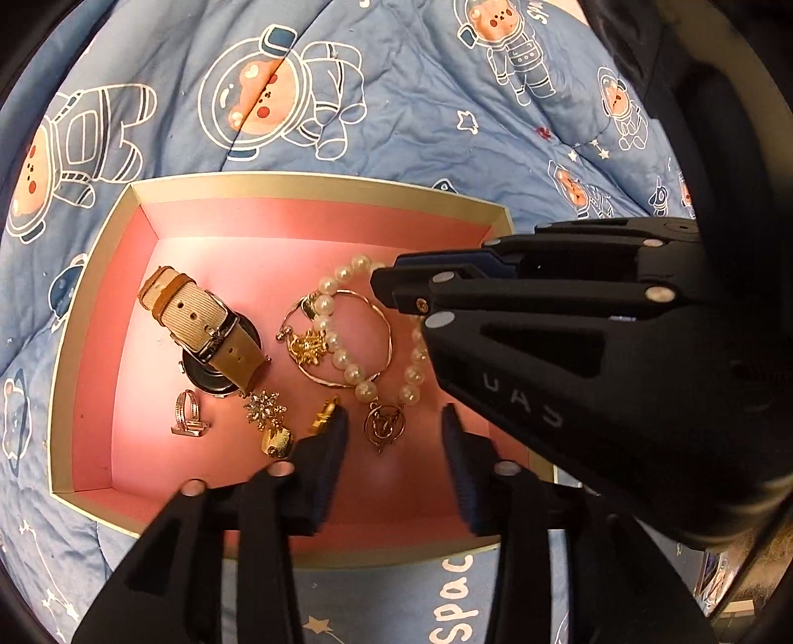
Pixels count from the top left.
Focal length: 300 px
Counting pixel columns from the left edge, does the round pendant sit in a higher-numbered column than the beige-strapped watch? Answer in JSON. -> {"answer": "yes"}
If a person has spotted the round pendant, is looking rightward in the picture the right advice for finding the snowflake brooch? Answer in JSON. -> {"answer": "no"}
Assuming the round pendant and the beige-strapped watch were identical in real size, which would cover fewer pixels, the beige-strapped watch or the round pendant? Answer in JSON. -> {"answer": "the round pendant"}
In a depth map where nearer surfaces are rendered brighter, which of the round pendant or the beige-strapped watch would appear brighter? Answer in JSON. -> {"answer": "the beige-strapped watch"}
